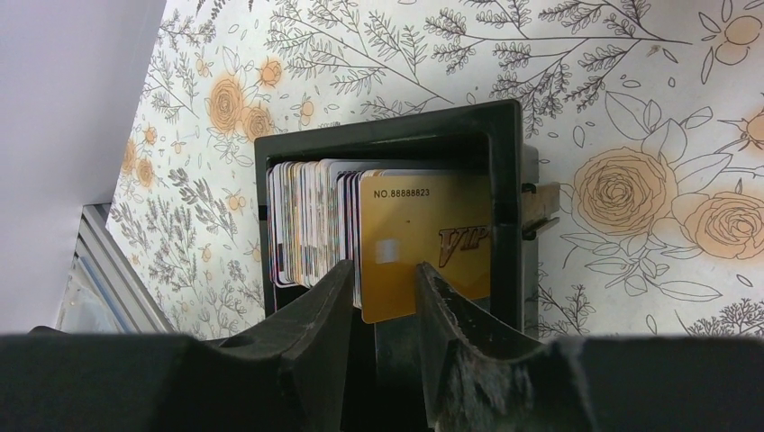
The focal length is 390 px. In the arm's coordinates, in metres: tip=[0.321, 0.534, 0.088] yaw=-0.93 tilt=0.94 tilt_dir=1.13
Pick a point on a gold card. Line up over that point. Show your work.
Gold card: at (425, 211)
Going straight down, the gripper lands at: (383, 268)
Error right in the image ≈ 0.013 m
Error up in the image ≈ 0.021 m
Image right, in the arm's axes = (cos(yaw), sin(yaw)) = (cos(-0.93), sin(-0.93)) = (0.598, -0.802)
Image up, in the arm's axes = (-sin(yaw), cos(yaw)) = (0.802, 0.598)
Move = error right × image right + error up × image up = 0.013 × (0.598, -0.802) + 0.021 × (0.802, 0.598) = (0.025, 0.002) m
Goal = tip + move = (0.321, 0.534) + (0.025, 0.002) = (0.346, 0.536) m
Length of the move = √(0.025² + 0.002²) = 0.025 m
Lined up to begin with (within 0.02 m)? 0.025 ≥ 0.02, so no
